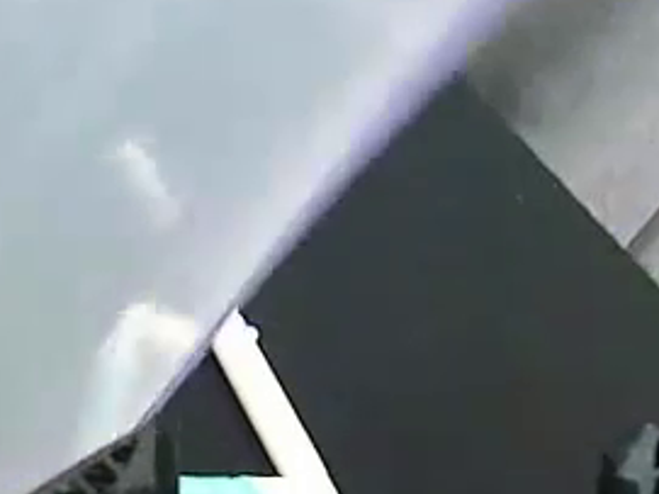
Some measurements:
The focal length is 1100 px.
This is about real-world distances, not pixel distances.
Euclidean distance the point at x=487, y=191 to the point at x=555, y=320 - 6.1 cm
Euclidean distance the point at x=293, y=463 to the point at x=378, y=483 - 3.4 cm
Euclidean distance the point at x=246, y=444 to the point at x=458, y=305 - 11.7 cm
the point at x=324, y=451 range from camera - 32.4 cm
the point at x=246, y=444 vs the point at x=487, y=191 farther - The point at x=487, y=191
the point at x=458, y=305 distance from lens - 39.7 cm
